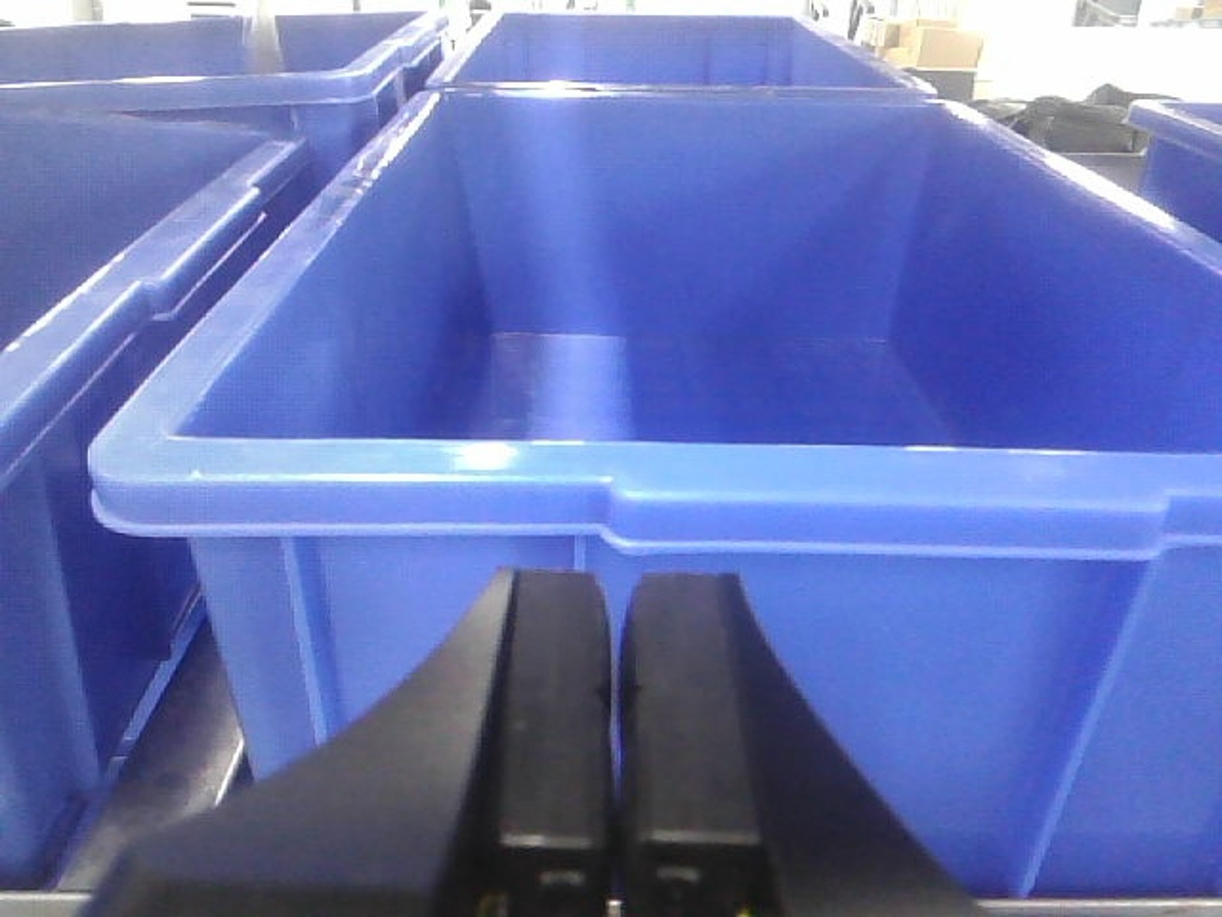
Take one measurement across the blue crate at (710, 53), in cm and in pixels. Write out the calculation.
Physical size ≈ 34.0 cm
Opposite edges: (459, 49), (872, 57)
Size in pixels = sqrt((872 - 459)^2 + (57 - 49)^2) = 413 px
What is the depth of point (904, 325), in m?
0.65
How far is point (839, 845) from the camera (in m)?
0.07
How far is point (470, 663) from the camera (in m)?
0.09
